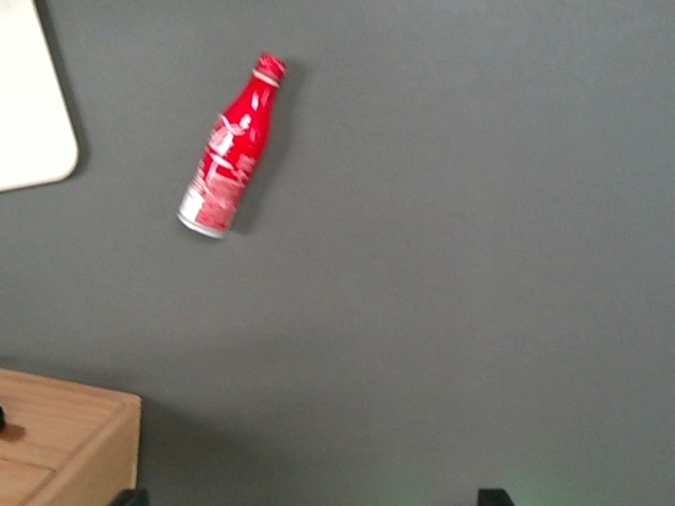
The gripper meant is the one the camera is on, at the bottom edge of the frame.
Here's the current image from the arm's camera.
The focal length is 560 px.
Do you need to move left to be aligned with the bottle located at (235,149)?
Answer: yes
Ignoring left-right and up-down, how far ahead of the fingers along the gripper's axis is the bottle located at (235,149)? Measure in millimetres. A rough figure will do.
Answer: 408 mm
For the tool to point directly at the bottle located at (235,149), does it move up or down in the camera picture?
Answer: up
